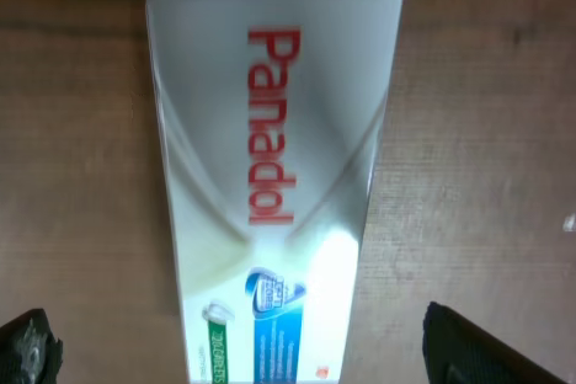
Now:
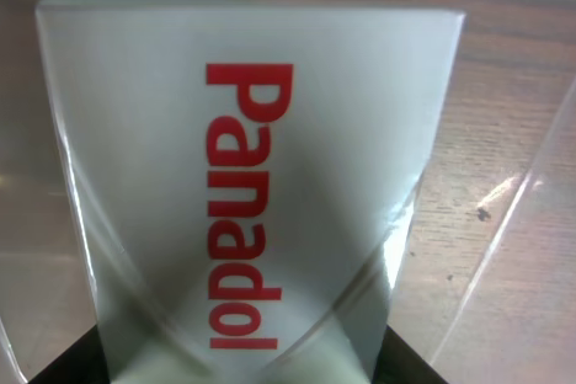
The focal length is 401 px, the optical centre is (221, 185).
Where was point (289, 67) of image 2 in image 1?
moved
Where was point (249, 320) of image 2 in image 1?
moved
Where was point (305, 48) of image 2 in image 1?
moved
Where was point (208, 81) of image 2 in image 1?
moved
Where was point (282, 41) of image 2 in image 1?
moved
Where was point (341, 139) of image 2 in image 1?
moved
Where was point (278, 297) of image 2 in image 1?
moved
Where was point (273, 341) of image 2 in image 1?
moved
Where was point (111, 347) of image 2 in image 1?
on the gripper
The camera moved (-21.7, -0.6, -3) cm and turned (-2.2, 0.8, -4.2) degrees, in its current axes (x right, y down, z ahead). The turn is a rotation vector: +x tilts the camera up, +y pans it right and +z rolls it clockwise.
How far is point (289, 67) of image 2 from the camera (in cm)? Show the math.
In image 1: it moved, so can't triangulate
Depth by eye: about 5.1 cm
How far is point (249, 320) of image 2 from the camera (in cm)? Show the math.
In image 1: it moved, so can't triangulate
Depth by eye: about 6.7 cm
